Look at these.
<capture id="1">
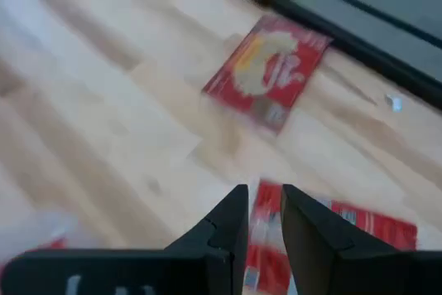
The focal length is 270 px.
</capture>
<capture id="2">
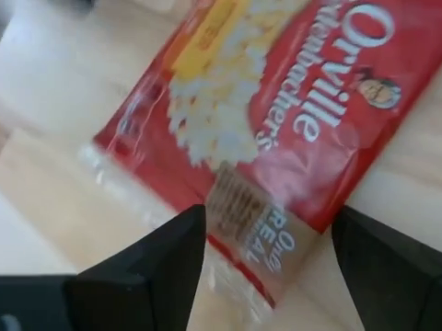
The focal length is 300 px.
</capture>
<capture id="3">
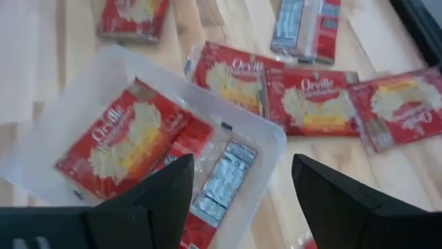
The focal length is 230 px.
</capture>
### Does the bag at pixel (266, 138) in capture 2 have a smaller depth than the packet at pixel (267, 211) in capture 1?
yes

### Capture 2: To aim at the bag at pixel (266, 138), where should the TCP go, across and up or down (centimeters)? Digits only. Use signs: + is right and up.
(-0.2, +2.7)

